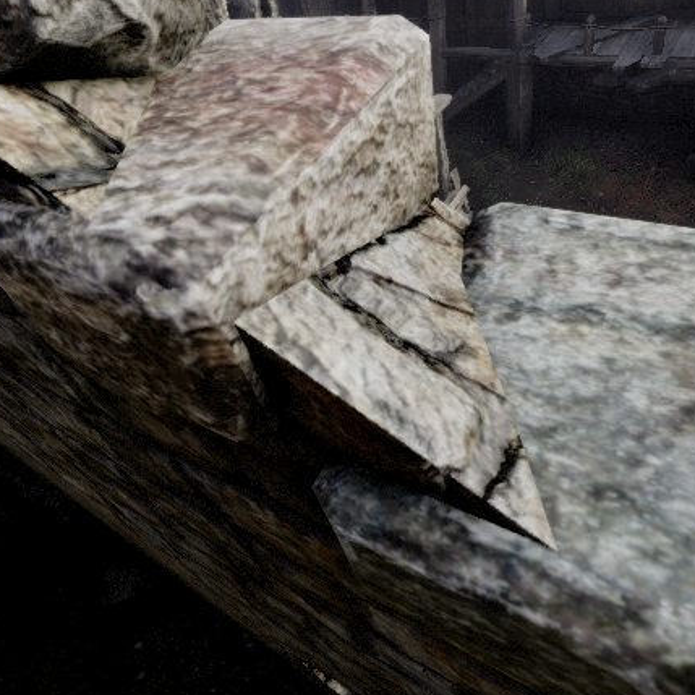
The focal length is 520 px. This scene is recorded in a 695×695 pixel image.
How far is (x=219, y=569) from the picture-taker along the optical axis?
3050mm

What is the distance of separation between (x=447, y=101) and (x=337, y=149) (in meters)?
10.9

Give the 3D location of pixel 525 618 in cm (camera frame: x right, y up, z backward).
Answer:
(26, -38, -78)

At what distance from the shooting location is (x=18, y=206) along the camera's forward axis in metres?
0.86

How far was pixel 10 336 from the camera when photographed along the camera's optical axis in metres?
1.60

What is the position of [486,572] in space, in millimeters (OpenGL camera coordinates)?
(207, -327, -799)

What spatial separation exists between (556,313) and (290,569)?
1378mm

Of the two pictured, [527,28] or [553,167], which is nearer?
[527,28]

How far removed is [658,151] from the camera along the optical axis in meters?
13.2

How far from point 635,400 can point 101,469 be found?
2.43 m

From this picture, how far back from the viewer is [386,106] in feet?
3.24

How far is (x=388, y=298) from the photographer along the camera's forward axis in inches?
38.5

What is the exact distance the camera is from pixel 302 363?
0.79 metres

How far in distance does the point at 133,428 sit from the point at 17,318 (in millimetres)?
451

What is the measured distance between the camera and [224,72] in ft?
3.47

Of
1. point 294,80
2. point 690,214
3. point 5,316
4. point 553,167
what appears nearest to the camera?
point 294,80

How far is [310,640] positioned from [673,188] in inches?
532

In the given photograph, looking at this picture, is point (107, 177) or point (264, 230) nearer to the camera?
point (264, 230)

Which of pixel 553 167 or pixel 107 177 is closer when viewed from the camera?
pixel 107 177

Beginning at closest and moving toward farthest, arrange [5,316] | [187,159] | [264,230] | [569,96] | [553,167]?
[264,230]
[187,159]
[5,316]
[553,167]
[569,96]

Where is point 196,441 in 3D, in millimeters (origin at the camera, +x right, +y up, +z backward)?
(-379, -230, -1366)

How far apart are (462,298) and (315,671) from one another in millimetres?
6266

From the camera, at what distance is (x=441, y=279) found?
3.64 ft
